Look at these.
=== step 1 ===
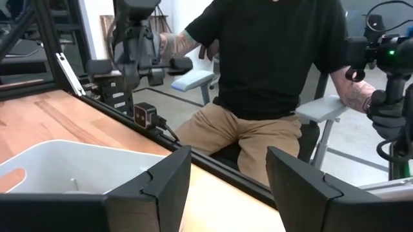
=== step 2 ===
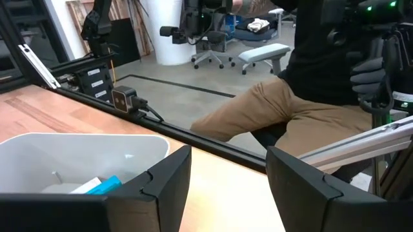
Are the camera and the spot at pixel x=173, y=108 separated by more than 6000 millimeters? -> No.
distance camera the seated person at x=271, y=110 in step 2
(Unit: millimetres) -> About 577 millimeters.
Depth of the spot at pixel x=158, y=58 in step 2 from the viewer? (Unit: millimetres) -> About 3712 millimeters.
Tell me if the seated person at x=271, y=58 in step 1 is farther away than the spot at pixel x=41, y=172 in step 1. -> Yes.
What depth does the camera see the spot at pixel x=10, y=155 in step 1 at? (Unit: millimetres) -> About 369 millimeters.
